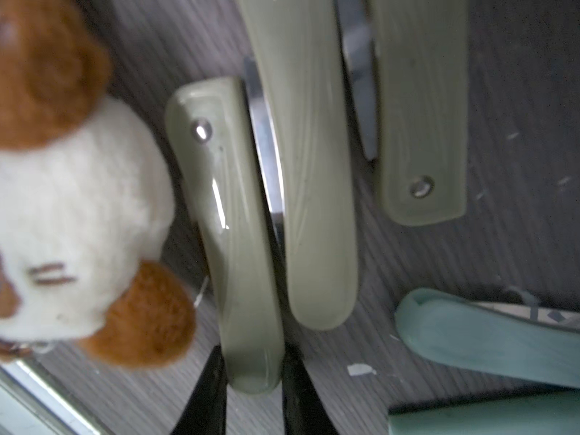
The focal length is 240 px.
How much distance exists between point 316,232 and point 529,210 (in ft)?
0.215

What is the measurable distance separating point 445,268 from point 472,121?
1.67 inches

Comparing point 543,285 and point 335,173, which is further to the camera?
point 543,285

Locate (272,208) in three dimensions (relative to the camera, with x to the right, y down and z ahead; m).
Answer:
(-0.006, -0.002, 0.070)

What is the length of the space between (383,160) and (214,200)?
4.8 centimetres

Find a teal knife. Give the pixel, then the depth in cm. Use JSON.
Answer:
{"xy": [508, 339], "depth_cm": 8.4}

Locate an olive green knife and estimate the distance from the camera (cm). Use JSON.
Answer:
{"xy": [237, 244], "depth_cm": 7.1}

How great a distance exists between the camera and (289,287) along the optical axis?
0.246 ft

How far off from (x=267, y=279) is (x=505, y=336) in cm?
7.6

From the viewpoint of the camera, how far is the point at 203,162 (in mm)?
64

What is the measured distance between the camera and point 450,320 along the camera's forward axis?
82 millimetres

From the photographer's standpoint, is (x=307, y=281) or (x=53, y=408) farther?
(x=53, y=408)

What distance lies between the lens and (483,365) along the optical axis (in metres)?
0.087

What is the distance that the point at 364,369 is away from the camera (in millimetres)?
99

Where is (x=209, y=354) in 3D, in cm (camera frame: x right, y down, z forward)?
(-3.3, 5.2, 9.4)

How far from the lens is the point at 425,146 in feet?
0.224

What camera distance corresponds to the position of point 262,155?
0.065m

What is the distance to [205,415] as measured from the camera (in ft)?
0.214
